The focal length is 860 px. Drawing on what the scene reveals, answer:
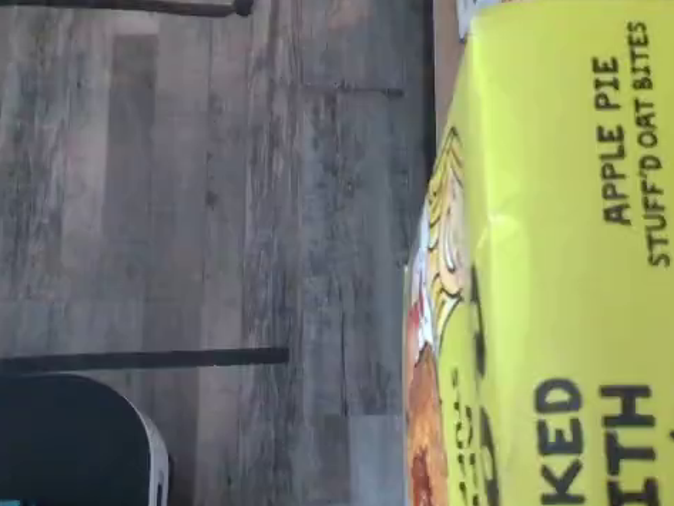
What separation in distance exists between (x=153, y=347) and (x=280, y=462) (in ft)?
0.655

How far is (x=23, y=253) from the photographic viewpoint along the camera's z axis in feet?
3.414

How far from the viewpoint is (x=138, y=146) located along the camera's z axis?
109.3cm

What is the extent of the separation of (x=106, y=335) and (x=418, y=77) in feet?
1.692

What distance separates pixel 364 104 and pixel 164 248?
12.48 inches

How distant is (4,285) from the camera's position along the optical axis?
1027 mm

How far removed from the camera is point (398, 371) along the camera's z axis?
3.342ft

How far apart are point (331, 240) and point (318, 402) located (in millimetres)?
202

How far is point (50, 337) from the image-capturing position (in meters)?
1.009

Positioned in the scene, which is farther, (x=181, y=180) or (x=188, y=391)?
(x=181, y=180)

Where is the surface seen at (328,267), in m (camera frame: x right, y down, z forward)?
(-0.011, 0.017, 1.053)

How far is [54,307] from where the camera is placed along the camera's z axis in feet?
3.350

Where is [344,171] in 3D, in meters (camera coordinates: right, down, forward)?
(0.009, -0.103, 1.096)

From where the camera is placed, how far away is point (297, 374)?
3.308 ft

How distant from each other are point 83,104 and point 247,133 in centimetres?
20.5

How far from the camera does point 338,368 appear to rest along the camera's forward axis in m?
1.013

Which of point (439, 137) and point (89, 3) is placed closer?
point (439, 137)

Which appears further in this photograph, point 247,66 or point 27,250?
point 247,66

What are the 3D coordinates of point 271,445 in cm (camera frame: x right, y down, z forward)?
(-7.5, 22.0, 98.0)

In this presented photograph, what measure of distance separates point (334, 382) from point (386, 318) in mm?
102

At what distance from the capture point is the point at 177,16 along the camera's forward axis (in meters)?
1.156
